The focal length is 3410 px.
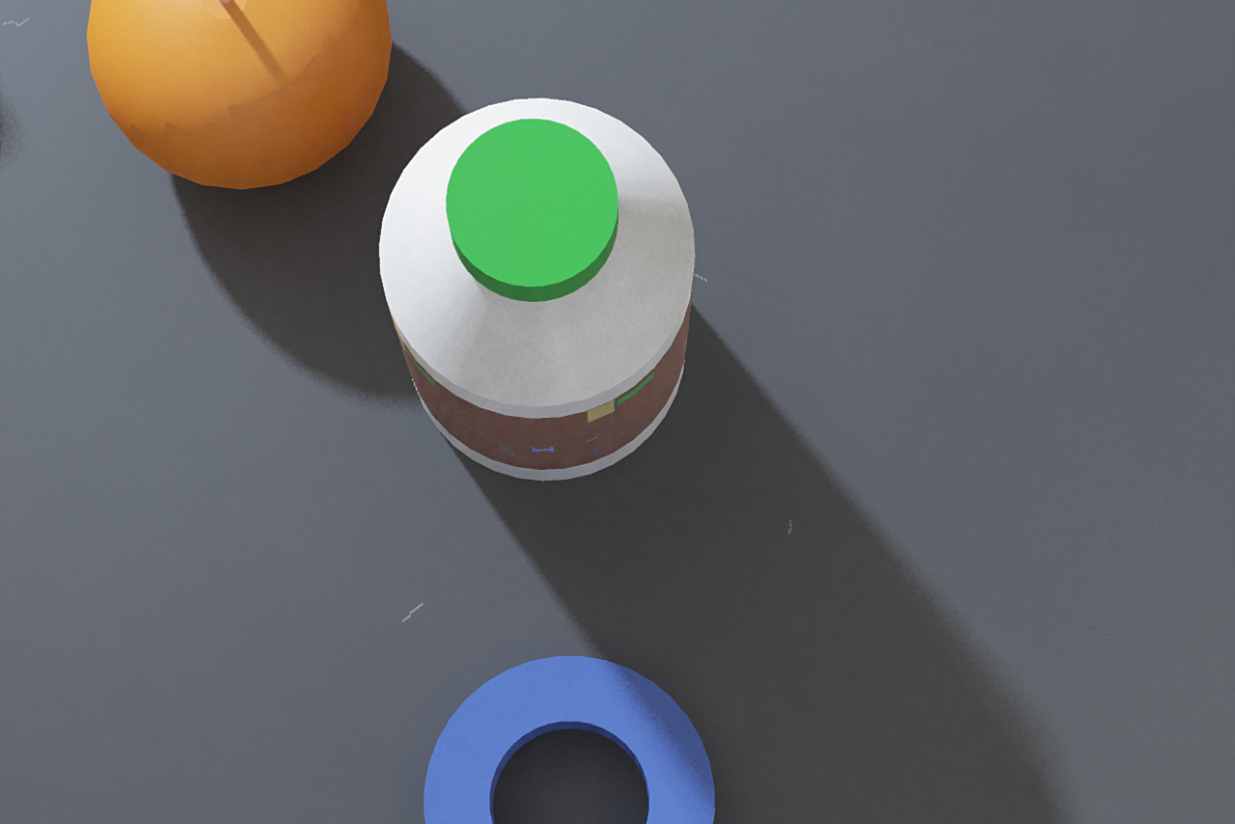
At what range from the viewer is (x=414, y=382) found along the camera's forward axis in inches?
27.35

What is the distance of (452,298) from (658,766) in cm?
12.1

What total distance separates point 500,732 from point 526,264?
0.130 meters

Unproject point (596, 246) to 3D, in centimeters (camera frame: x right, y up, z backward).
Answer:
(-0.4, 2.9, -58.9)

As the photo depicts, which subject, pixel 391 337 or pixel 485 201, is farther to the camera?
pixel 391 337

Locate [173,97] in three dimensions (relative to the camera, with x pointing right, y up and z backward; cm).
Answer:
(-8.8, 6.2, -67.3)

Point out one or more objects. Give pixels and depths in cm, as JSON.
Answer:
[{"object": "bottle", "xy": [540, 286], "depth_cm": 58.8}]

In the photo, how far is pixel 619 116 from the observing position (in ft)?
2.374

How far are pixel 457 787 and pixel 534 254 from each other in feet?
0.453

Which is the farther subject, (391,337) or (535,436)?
(391,337)

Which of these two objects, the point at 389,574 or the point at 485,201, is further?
the point at 389,574

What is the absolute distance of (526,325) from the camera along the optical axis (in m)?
0.608

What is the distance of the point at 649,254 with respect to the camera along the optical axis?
615mm

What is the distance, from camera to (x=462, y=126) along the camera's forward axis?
2.062ft

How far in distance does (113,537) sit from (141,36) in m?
0.107

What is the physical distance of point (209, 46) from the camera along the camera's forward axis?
66.9 centimetres

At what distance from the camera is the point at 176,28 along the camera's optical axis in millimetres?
670

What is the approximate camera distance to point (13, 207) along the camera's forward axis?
0.720 metres
